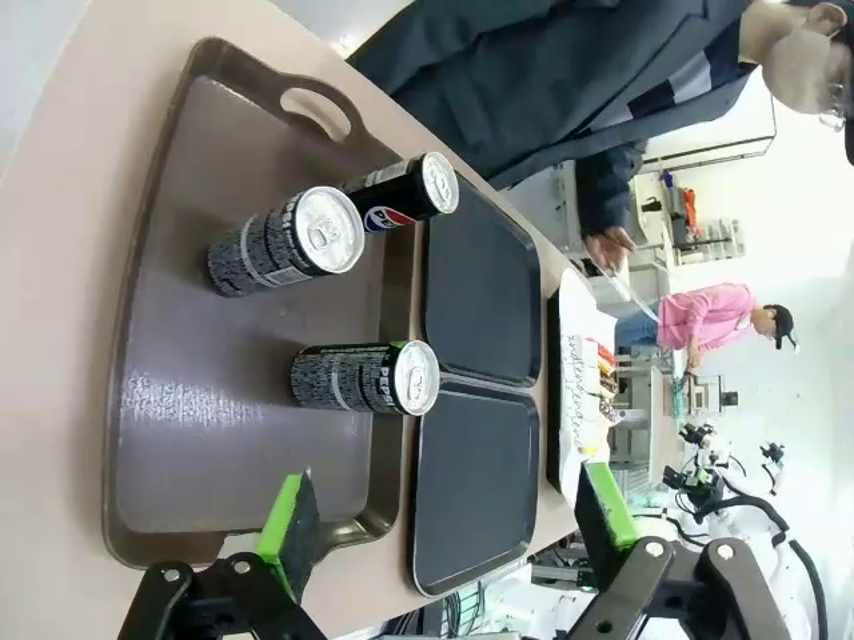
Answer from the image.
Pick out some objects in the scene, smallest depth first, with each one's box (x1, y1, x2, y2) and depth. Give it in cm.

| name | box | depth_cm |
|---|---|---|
| black soda can | [207, 187, 366, 297] | 26.9 |
| black soda can | [290, 340, 439, 416] | 31.1 |
| brown serving tray | [103, 39, 416, 567] | 31.7 |
| black soda can | [342, 152, 459, 233] | 36.0 |
| black tray | [410, 380, 539, 596] | 60.9 |
| black tray | [424, 176, 542, 387] | 67.1 |

